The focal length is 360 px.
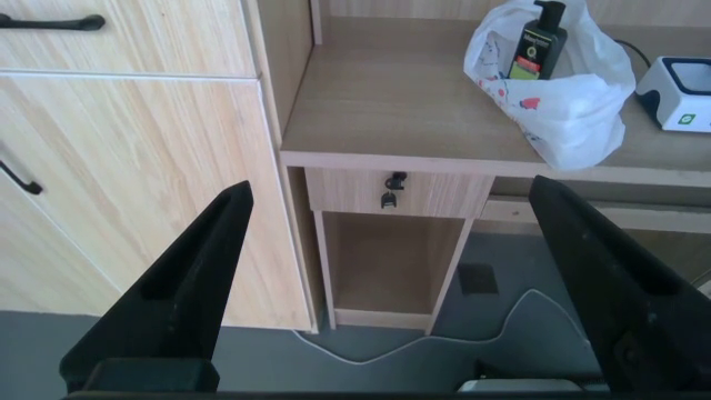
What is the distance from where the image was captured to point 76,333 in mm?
1017

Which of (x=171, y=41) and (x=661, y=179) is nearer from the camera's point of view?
(x=171, y=41)

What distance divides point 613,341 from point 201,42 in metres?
0.447

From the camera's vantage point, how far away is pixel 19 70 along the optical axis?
438 millimetres

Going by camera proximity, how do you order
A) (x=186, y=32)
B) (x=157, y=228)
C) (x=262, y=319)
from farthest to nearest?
1. (x=262, y=319)
2. (x=157, y=228)
3. (x=186, y=32)

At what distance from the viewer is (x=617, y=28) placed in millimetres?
794

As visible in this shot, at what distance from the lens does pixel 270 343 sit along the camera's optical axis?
101.3 centimetres

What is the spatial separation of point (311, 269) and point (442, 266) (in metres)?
0.294

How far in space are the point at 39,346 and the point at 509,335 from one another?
128.7cm

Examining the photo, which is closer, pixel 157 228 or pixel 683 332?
pixel 683 332

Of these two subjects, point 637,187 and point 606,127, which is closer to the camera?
point 606,127

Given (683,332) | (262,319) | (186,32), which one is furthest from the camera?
(262,319)

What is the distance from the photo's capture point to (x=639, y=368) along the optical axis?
79 millimetres

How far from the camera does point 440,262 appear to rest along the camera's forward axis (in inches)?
33.33

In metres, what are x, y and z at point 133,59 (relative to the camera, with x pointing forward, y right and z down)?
(0.421, -0.255, -0.175)

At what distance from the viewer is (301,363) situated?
98.4 cm

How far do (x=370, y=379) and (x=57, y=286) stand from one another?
0.787m

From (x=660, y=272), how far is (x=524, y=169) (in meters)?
0.466

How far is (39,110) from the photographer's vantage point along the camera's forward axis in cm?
47.8

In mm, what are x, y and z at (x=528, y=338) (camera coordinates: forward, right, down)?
(1022, 484, 357)

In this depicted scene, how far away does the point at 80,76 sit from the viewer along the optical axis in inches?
17.27

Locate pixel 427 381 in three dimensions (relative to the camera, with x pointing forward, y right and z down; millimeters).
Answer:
(959, 189, 447)

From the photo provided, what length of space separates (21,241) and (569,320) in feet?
4.370
